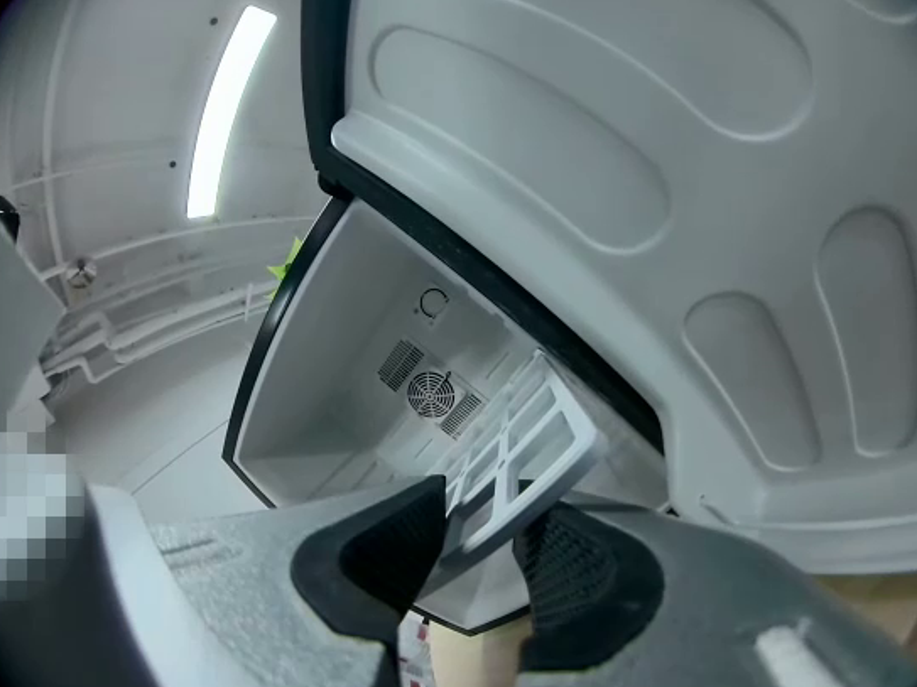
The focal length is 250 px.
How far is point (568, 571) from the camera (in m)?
0.062
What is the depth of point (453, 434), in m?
0.440
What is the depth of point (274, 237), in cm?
221.4
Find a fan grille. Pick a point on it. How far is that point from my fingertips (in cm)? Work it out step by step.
Where the fingertips would meet: at (470, 478), depth ≈ 10.7 cm
Fan grille: at (429, 392), depth ≈ 42.4 cm
Forward = object depth - fingertip depth = 42.4 - 10.7 = 31.7 cm
Right of the fingertips ≈ -8.9 cm
Down from the fingertips ≈ 0.4 cm
Total distance = sqrt(forward^2 + right^2 + down^2) = sqrt(31.7^2 + (-8.9)^2 + 0.4^2) = 32.9 cm
